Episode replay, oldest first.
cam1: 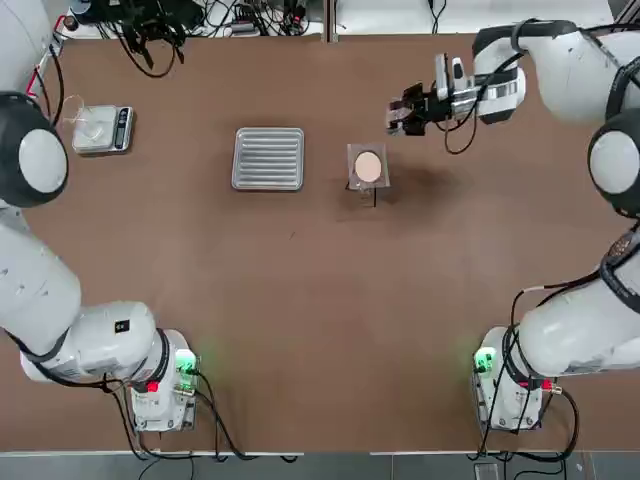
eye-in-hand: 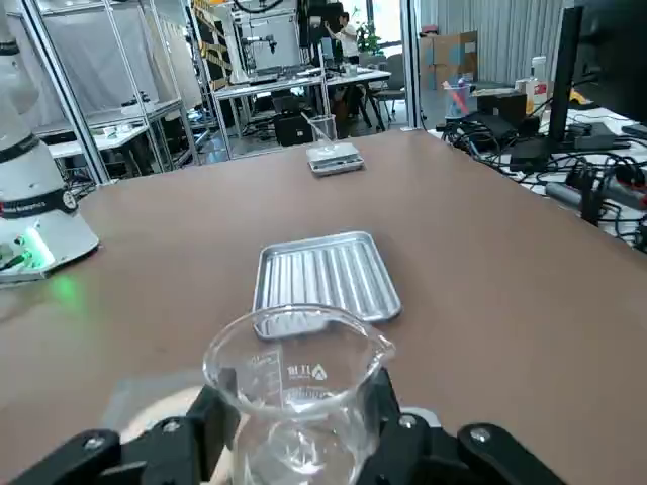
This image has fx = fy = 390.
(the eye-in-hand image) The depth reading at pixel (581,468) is 30.9 cm.
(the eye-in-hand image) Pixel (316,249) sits 68.6 cm from the camera.
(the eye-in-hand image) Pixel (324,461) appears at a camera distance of 14.8 cm.
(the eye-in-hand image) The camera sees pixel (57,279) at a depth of 75.0 cm.
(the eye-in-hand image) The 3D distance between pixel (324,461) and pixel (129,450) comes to 7.3 cm.
